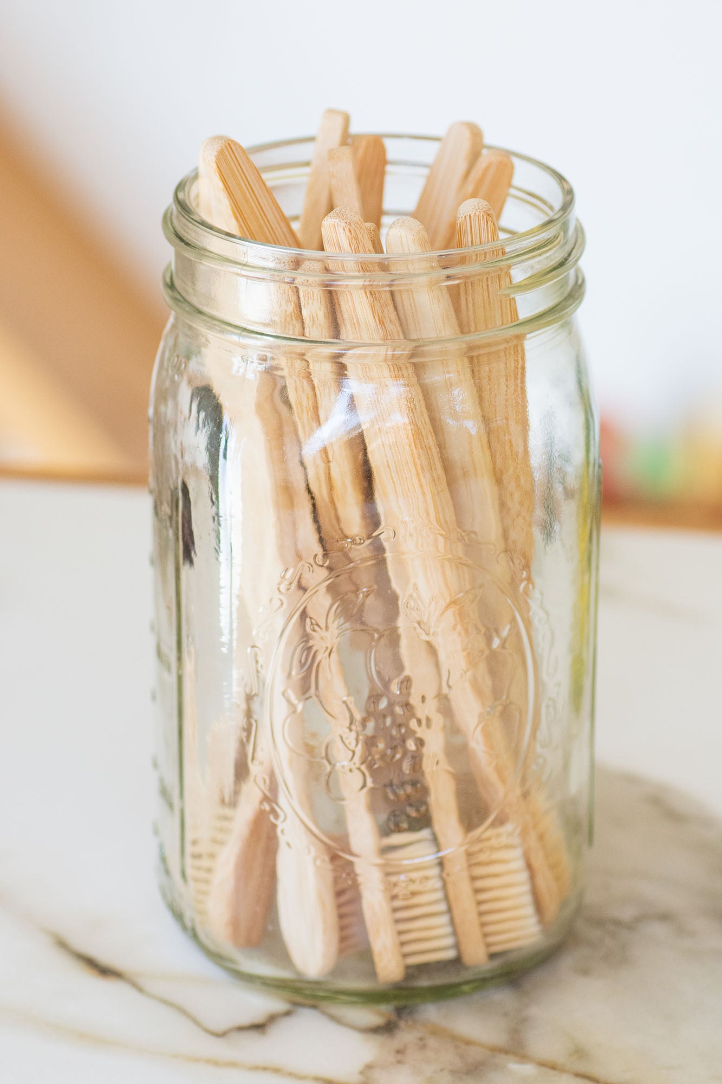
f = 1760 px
camera depth of the glass mason jar: 36cm
camera-to-white bristle @ (418, 897) distance: 38cm
the surface at (570, 440) depth (from camera): 38cm
the bamboo toothbrush @ (340, 697)–the bamboo toothbrush handle @ (421, 506) distance: 5cm
